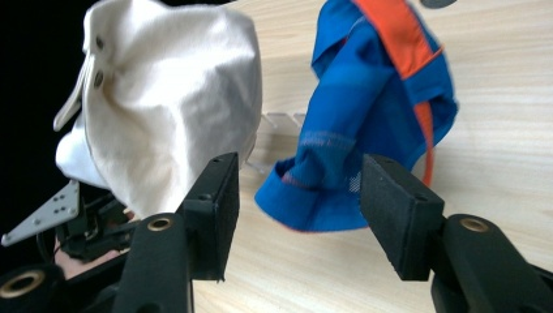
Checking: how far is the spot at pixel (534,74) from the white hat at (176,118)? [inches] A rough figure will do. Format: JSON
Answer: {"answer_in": 13}
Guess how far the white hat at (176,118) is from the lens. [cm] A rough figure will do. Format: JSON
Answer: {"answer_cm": 20}
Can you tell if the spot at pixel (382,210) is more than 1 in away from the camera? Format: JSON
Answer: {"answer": true}
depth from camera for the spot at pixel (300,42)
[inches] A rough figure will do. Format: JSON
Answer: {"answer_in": 18}
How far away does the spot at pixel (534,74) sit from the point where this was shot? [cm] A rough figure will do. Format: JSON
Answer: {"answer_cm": 27}
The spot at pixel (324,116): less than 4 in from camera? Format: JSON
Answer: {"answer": false}
